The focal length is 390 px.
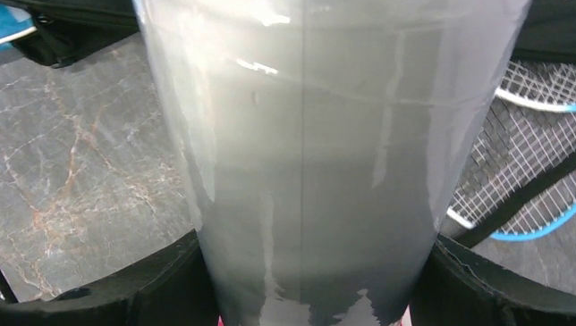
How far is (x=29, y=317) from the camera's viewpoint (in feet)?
0.151

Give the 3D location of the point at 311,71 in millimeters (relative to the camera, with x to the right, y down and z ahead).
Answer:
(3, -12, 53)

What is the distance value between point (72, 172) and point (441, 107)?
31.0 cm

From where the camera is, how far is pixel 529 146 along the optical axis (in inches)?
13.42

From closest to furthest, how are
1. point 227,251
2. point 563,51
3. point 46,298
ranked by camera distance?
point 227,251 < point 563,51 < point 46,298

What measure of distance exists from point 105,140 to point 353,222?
279 mm

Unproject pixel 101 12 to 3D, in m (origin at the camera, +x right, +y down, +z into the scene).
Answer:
(-0.117, -0.096, 0.258)

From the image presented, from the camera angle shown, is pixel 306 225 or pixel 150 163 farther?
pixel 150 163

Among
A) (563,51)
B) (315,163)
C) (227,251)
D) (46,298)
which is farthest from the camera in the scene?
(46,298)

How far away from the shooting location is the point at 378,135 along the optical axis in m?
0.059

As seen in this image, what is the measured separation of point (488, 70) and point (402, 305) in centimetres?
7.2

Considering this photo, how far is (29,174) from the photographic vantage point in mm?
303

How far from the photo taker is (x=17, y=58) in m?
0.288

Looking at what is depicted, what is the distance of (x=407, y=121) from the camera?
0.059m

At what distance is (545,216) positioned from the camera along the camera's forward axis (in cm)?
35.8

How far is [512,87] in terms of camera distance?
0.315 m

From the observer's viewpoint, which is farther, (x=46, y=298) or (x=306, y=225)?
(x=46, y=298)

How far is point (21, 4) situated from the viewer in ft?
0.813

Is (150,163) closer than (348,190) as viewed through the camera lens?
No

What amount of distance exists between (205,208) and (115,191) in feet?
0.846

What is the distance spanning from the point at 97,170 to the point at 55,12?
11.3cm

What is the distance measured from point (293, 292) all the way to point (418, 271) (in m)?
0.036

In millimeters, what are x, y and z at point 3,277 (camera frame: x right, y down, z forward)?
(-221, 89, 315)
